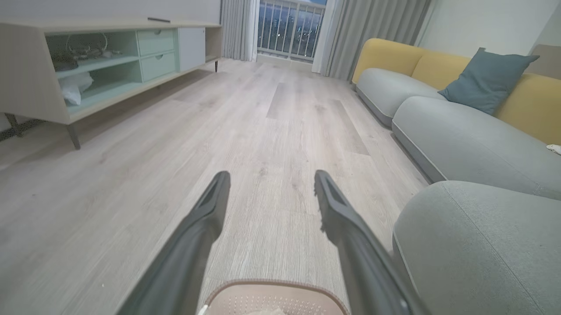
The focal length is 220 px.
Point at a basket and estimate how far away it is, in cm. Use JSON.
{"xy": [248, 296], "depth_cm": 46.4}
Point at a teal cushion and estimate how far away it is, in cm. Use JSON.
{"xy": [484, 85], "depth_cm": 141.3}
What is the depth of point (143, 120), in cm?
127.0
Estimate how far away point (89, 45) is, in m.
1.028
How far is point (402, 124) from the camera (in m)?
1.537
